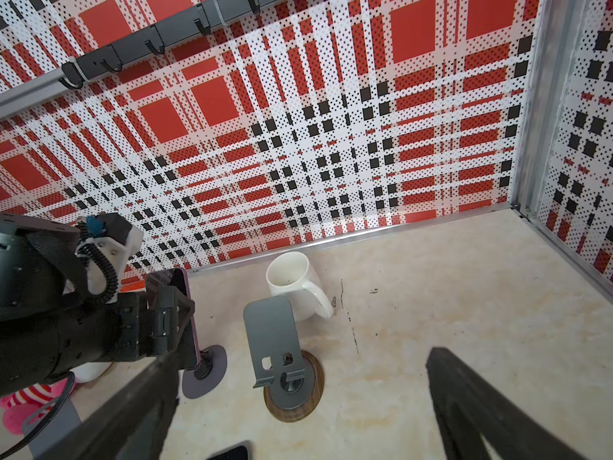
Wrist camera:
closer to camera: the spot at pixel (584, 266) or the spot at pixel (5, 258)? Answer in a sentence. Pretty sure it's the spot at pixel (5, 258).
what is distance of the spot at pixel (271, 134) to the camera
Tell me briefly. About 52.2 centimeters from the camera.
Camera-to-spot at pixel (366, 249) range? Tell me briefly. Depth: 55.7 centimeters.
